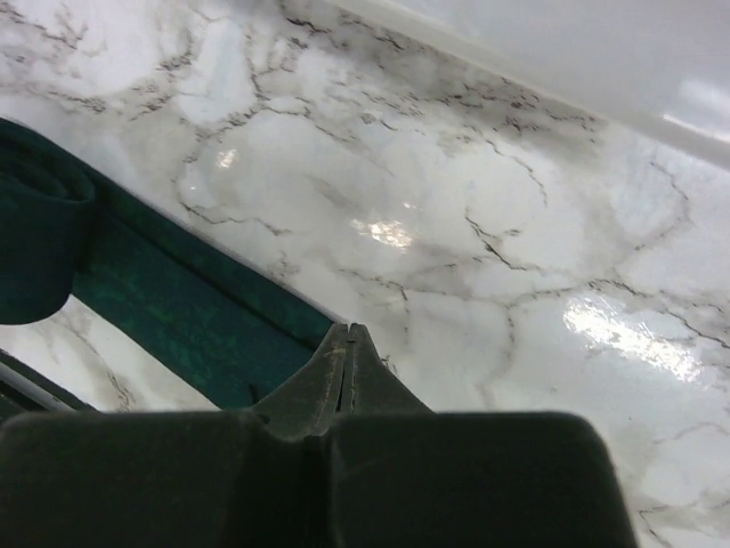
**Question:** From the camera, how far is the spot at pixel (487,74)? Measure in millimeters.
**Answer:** 147 mm from the camera.

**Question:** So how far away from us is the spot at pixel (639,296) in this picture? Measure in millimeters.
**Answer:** 153 mm or so.

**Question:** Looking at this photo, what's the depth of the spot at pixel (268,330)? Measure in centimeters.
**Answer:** About 19.8 cm from the camera.

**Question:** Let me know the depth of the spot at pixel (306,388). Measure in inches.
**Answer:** The camera is 3.6 in from the spot at pixel (306,388).

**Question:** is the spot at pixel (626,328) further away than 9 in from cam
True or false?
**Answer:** False.

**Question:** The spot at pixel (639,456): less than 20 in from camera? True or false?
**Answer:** True.

